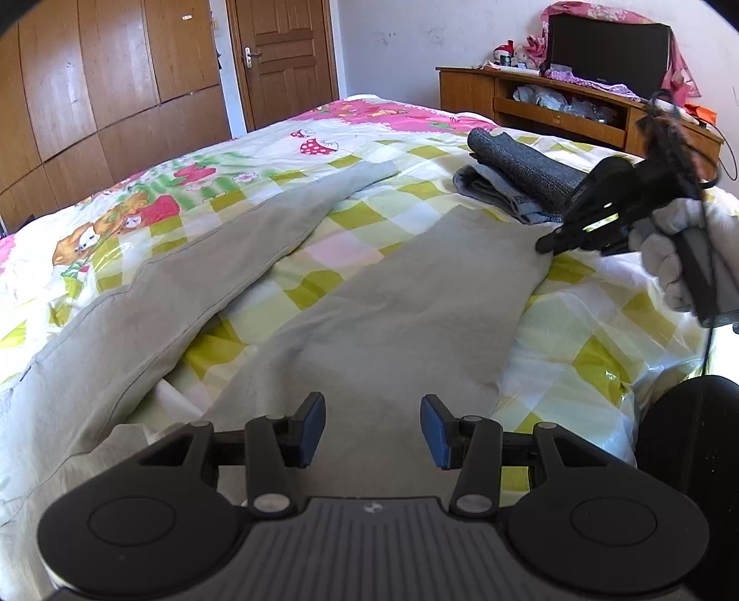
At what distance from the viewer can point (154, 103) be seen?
1.488 metres

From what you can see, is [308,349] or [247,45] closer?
[308,349]

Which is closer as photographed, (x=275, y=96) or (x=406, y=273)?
(x=406, y=273)

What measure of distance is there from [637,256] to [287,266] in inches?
16.25

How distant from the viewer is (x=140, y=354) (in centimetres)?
24.7

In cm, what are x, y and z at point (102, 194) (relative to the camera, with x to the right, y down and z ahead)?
(-87.0, -40.7, 80.6)

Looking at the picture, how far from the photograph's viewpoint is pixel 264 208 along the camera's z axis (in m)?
0.453

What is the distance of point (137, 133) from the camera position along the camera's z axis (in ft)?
5.002

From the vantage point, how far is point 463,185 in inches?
17.92

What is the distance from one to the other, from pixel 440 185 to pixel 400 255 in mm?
204

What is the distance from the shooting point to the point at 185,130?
5.668ft

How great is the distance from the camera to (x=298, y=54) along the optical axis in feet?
7.477

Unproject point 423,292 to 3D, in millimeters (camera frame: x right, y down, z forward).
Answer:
(45, -24, 298)

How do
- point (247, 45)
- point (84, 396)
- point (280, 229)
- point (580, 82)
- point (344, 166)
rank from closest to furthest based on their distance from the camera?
1. point (84, 396)
2. point (280, 229)
3. point (344, 166)
4. point (580, 82)
5. point (247, 45)

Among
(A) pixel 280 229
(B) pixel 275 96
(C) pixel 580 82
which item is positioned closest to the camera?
(A) pixel 280 229

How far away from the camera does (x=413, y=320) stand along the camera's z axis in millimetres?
270

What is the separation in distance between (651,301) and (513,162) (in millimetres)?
249

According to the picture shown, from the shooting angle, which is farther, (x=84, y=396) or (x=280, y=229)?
(x=280, y=229)

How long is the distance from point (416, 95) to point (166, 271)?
250.8 centimetres

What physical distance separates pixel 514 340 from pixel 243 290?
245mm

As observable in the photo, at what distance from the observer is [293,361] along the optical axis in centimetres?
23.5

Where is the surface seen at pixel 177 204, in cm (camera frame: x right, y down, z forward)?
(-35.4, -21.3, 53.3)

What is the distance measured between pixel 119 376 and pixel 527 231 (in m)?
0.449
